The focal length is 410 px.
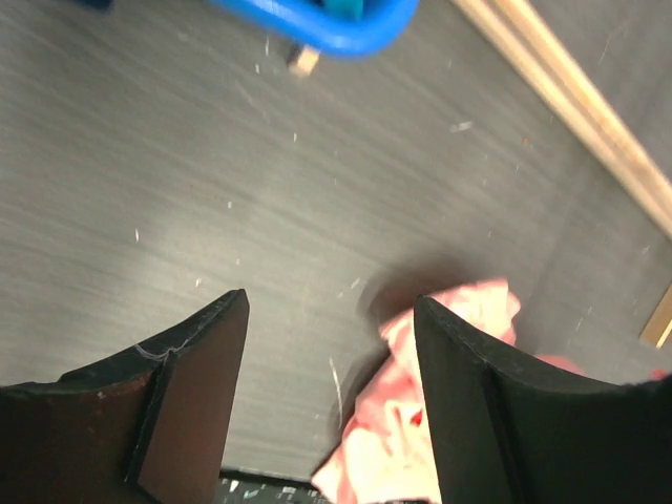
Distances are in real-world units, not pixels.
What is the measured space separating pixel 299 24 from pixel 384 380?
0.30m

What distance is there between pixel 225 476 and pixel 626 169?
523 mm

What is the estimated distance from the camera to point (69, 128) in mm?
266

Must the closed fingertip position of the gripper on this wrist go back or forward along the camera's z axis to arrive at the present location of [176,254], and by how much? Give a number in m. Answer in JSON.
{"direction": "forward", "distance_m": 0.161}

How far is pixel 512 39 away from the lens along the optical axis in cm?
35.6

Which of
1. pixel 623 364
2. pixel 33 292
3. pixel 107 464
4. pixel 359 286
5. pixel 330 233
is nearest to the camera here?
pixel 107 464

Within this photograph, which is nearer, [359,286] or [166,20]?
[166,20]

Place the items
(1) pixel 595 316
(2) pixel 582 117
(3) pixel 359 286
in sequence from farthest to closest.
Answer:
(1) pixel 595 316 → (2) pixel 582 117 → (3) pixel 359 286

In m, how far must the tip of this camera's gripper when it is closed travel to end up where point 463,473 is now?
0.07

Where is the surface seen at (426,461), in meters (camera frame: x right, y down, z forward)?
(0.093, 0.214, 0.420)

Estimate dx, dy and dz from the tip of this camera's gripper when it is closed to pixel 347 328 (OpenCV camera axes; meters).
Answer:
(0.013, 0.052, 0.234)

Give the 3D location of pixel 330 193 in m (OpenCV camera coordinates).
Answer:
(-0.005, -0.050, 0.346)

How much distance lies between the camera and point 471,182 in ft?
1.31

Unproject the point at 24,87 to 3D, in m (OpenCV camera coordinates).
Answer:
(-0.193, -0.103, 0.253)

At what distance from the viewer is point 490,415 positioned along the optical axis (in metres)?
0.08

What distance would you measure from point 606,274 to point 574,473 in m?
0.55

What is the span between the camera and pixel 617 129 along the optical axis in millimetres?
402

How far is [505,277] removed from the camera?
1.463 feet

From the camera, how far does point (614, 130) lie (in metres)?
0.41

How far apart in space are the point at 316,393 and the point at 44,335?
0.23m

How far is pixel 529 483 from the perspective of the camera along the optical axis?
6.7 cm

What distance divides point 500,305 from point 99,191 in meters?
0.34

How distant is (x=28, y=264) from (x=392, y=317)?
0.30 metres

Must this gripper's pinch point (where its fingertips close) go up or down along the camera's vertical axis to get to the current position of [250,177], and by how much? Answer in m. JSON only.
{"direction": "up", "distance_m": 0.075}

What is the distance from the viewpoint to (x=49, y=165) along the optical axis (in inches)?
10.50

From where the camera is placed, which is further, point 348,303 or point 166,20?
point 348,303
